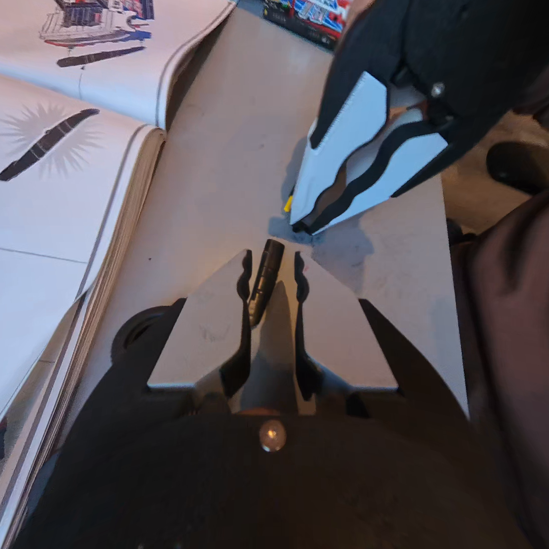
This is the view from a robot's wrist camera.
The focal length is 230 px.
<question>If you measured from the camera, would pixel <434, 124> or pixel <166, 11> be closer?</question>
<answer>Pixel <434, 124></answer>
<question>Give me the depth of pixel <131, 236>. Give it in cm. A rough figure will do.</question>
<answer>16 cm</answer>
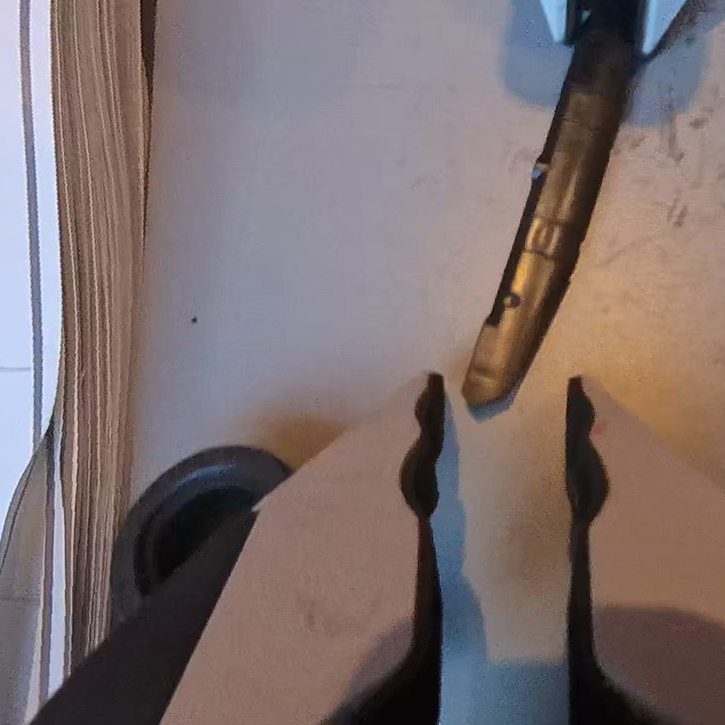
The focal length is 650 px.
<question>If you measured from the camera, would pixel <678, 555> or pixel <523, 497> be closer?</question>
<answer>Pixel <678, 555></answer>
<question>Give me the depth of pixel <323, 169>. Give it in cm. A rough figure will do.</question>
<answer>18 cm</answer>
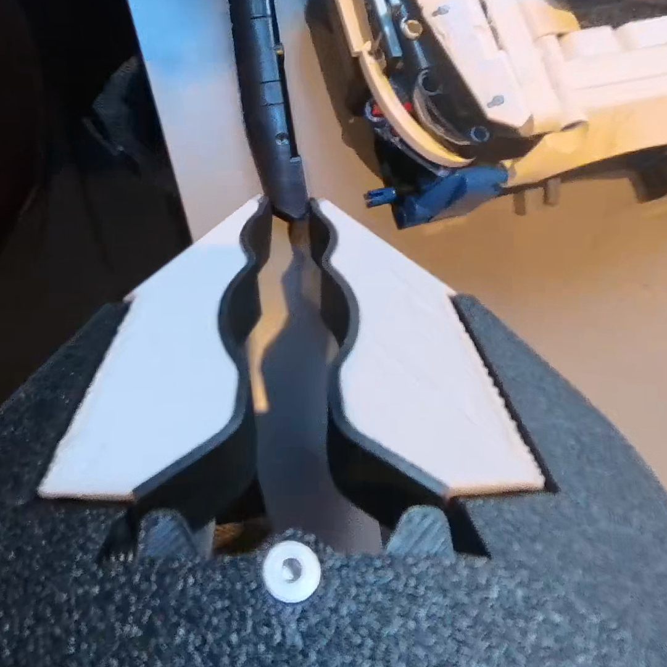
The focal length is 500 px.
<question>If you measured from the camera, would pixel <353, 228> or pixel <406, 410> be closer?</question>
<answer>Pixel <406, 410></answer>
<question>Give me the depth of pixel <382, 501>. Give it in cm. A rough figure will do.</question>
<answer>8 cm</answer>
